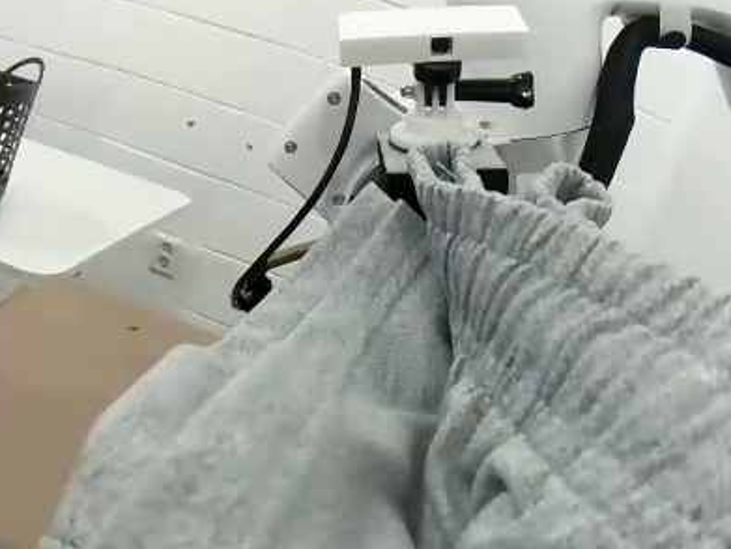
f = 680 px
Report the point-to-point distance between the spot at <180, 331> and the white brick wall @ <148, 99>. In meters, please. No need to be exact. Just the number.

1.1

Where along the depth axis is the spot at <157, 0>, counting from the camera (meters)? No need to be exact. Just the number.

1.6

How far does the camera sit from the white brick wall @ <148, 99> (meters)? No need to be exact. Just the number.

1.6

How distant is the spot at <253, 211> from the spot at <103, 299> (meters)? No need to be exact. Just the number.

0.9

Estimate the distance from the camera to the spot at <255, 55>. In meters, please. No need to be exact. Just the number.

1.6

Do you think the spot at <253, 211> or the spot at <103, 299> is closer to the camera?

spot at <103, 299>

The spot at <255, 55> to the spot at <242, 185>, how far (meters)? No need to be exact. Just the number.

0.3

